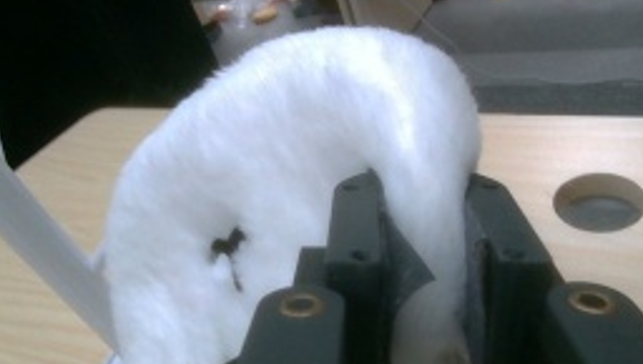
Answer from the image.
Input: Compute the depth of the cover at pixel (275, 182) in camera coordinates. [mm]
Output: 118mm.
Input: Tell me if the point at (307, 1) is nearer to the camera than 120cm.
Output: No.
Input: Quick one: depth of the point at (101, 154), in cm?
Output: 55.1cm.
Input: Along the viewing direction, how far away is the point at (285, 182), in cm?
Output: 11.6cm.
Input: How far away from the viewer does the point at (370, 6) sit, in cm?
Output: 177.9cm.
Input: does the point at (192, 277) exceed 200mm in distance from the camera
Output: No.
